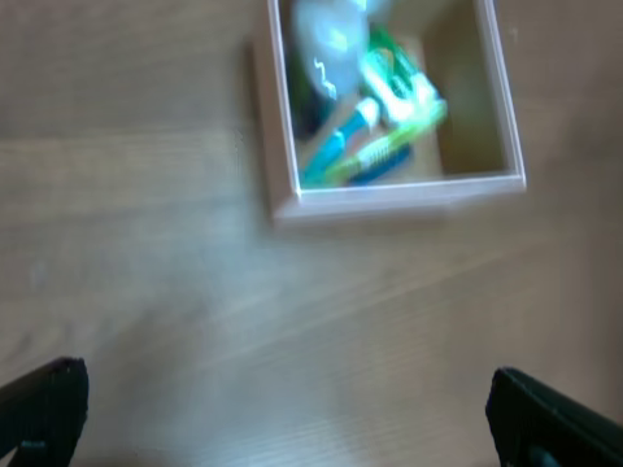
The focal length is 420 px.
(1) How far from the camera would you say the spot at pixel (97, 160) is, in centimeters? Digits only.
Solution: 35.2
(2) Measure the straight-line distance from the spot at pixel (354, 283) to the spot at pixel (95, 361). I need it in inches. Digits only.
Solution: 9.2
